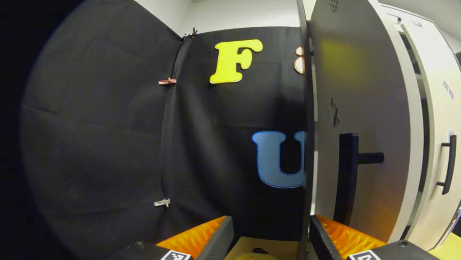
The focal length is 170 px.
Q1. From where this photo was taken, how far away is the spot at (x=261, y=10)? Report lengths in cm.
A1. about 93.8 cm

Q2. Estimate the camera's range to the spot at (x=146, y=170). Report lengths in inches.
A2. about 30.8 in

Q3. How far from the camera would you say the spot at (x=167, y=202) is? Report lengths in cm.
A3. about 85.9 cm

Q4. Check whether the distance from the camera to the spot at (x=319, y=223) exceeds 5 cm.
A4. yes

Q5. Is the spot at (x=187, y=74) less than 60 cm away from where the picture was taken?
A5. no

